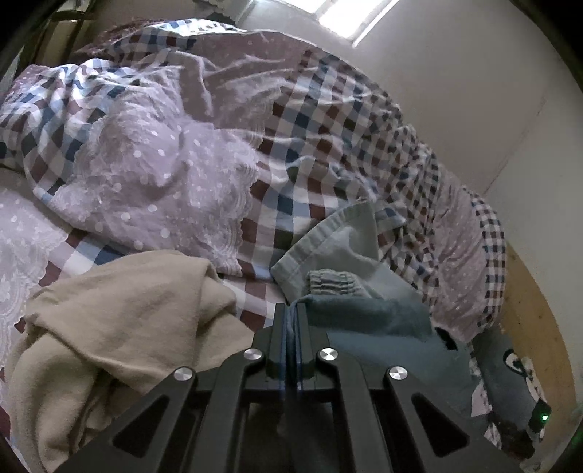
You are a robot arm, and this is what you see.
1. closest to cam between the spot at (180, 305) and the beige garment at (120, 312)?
The beige garment at (120, 312).
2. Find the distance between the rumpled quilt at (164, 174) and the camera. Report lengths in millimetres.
196 millimetres.
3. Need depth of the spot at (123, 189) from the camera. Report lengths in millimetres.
166 millimetres.
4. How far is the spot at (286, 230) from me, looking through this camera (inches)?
10.9 inches.
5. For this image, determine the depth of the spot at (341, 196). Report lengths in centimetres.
33.6 centimetres.
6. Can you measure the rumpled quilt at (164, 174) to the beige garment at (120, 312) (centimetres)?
16.3 centimetres.
